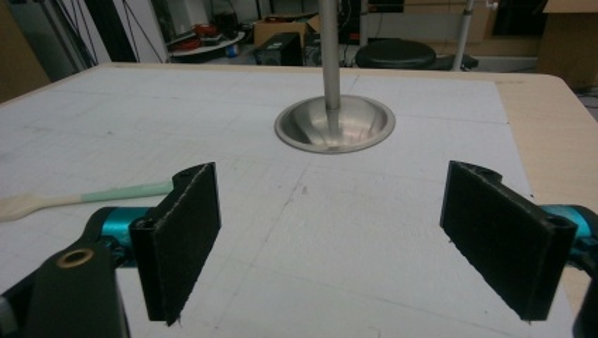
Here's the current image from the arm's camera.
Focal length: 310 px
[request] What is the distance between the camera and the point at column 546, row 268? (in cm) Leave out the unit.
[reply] 6.4
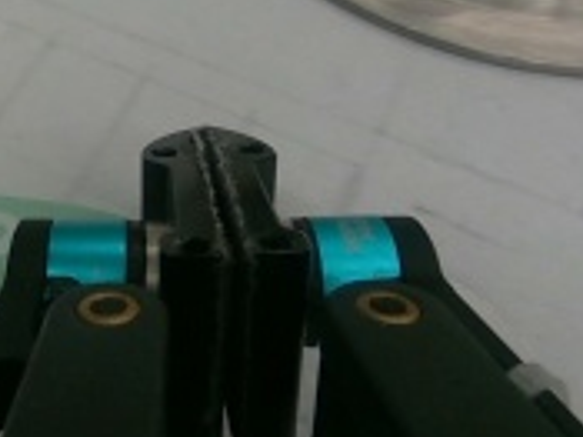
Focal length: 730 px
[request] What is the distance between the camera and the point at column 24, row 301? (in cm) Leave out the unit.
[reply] 7.0
